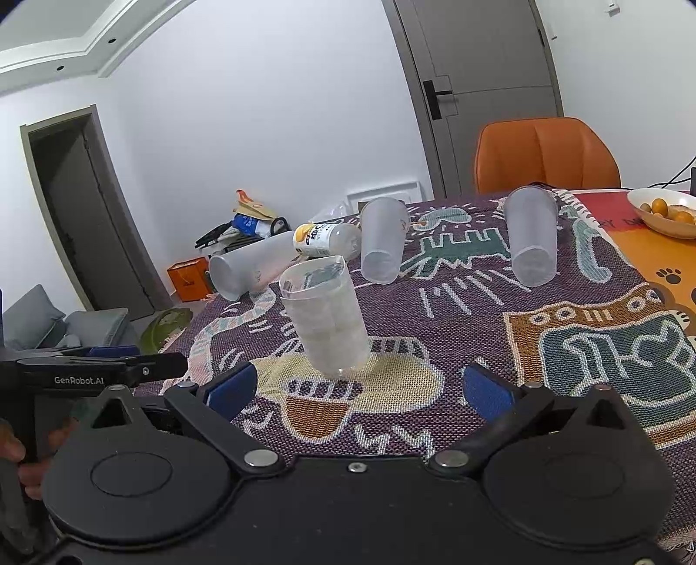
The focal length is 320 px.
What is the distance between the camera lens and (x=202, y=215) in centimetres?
225.7

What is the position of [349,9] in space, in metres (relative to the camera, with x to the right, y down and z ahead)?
(-0.043, -1.616, 1.357)

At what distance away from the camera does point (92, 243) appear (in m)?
2.318

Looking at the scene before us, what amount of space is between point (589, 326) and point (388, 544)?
0.310m

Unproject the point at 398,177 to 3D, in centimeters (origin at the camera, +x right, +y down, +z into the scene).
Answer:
(24.7, -66.5, 185.8)

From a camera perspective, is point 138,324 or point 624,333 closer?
point 624,333

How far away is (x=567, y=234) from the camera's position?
0.419 m

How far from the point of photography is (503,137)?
2.679ft

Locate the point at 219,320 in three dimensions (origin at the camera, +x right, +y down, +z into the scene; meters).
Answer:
(-0.221, 0.049, 0.488)

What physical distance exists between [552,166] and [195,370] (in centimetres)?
102.5

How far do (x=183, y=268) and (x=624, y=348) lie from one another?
276.5cm

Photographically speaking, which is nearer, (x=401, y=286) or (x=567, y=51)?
(x=401, y=286)

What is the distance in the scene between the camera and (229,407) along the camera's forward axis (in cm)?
10.3

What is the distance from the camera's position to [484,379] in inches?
4.27

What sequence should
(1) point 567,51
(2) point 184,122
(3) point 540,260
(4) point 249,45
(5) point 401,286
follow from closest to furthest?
(3) point 540,260
(5) point 401,286
(1) point 567,51
(4) point 249,45
(2) point 184,122

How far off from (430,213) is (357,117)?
138.5 centimetres

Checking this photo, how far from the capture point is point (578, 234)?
0.396 meters

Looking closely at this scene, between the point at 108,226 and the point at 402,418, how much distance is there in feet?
10.204

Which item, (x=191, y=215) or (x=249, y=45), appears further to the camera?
(x=191, y=215)

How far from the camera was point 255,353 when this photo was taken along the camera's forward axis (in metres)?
0.382

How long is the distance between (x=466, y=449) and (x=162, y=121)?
270.4cm

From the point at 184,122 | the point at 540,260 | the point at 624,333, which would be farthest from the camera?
the point at 184,122

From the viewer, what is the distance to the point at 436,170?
5.798ft
